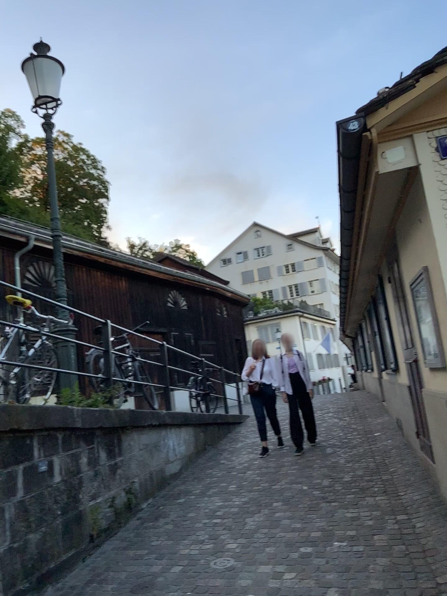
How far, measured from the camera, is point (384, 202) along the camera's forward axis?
389cm

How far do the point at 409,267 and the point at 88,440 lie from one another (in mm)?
3163

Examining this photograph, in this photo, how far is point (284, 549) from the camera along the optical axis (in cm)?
378

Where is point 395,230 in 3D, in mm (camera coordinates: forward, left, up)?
(4289, -1496, 527)

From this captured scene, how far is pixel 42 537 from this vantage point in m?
3.65

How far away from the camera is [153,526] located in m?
4.64

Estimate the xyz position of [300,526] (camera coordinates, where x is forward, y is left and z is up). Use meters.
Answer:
(4.20, -0.66, -1.98)

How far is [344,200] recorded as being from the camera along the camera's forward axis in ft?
14.0

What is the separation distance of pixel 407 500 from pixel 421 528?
24.9 inches

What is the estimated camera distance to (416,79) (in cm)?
308

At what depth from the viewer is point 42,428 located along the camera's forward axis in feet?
12.4

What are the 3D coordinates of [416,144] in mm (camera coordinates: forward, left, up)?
(3311, -1295, 981)

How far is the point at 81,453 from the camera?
4.35 metres

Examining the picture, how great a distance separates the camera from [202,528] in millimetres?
4430
